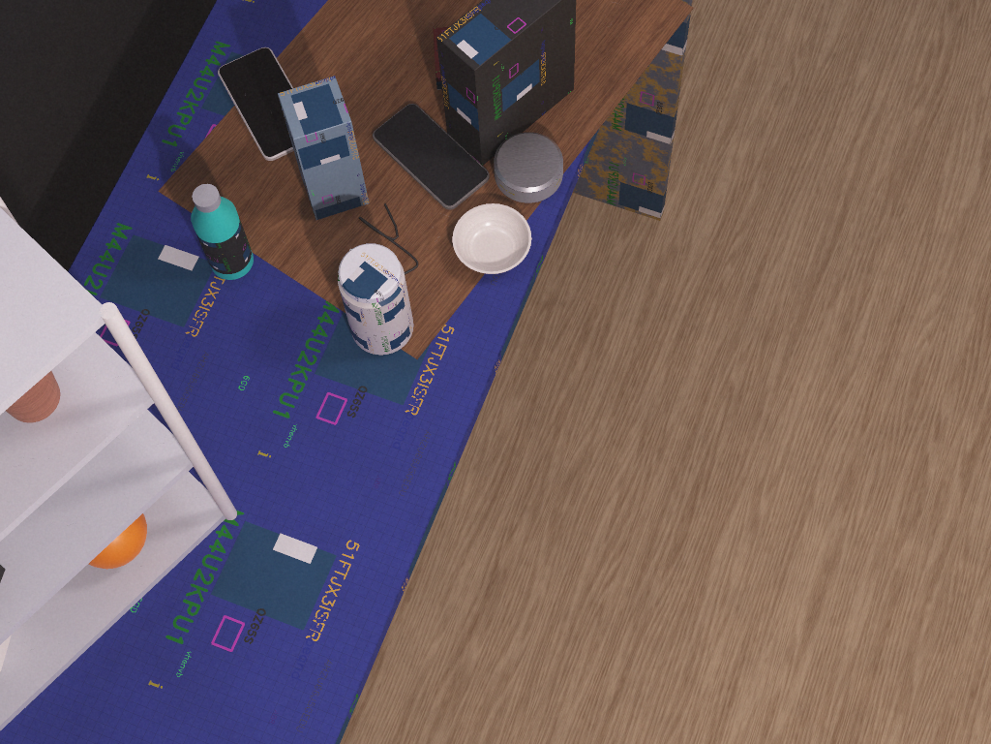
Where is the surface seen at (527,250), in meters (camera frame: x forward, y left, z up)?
(1.879, -0.039, 0.145)

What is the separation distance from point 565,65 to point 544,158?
0.389 feet

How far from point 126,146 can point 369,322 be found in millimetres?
758

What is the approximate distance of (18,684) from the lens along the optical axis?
170.9 cm

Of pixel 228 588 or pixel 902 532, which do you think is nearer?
pixel 228 588

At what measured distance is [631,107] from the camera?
8.727ft

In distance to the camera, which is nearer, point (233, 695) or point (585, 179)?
point (233, 695)

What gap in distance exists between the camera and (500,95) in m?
1.86

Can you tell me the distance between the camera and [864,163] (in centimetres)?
300.6

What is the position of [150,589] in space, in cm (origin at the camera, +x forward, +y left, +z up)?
(175.9, 38.6, -24.3)

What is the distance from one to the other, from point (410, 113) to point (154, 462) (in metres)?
0.61

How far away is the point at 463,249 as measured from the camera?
1.90 metres

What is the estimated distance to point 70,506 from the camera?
1602 millimetres

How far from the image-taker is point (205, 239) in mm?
1817

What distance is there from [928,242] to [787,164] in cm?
30.4

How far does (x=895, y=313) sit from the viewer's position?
288.1 centimetres

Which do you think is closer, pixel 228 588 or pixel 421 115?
pixel 228 588
